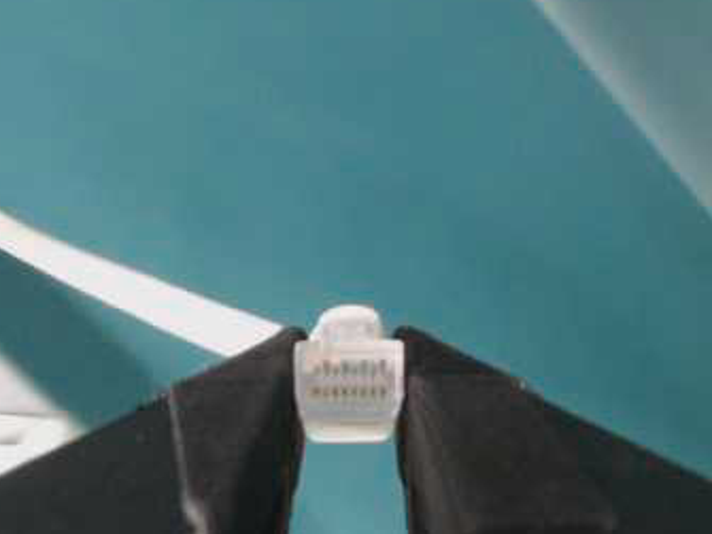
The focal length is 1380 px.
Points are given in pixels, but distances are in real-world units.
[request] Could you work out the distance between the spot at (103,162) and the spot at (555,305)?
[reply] 10.6 cm
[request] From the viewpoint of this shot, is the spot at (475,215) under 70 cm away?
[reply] Yes
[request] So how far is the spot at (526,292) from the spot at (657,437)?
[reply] 4.4 cm
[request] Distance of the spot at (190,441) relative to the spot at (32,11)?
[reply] 21.8 cm
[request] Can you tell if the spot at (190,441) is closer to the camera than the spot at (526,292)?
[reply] Yes
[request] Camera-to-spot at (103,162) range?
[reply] 30.0 cm
